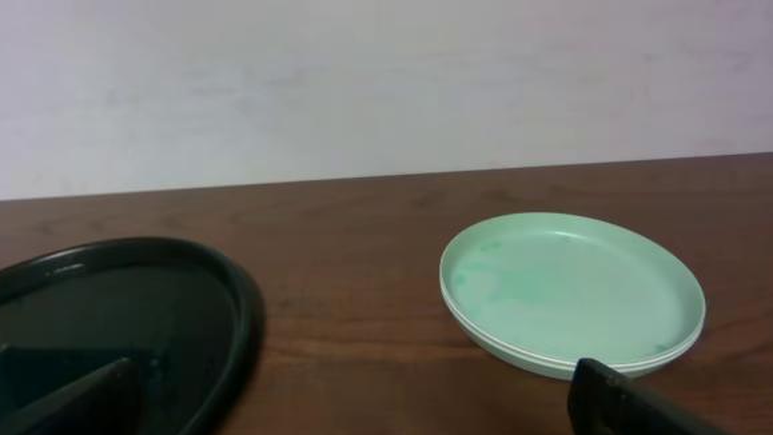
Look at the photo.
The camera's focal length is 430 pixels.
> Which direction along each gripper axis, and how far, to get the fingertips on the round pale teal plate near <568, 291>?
right 179 mm, then down 116 mm, then forward 235 mm
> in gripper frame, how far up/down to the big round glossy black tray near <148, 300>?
down 161 mm
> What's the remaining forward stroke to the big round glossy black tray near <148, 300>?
288 mm
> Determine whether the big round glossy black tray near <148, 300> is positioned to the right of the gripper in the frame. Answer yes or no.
no
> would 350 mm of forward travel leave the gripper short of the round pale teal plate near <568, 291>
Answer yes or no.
no
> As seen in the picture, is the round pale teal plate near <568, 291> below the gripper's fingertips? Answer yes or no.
no
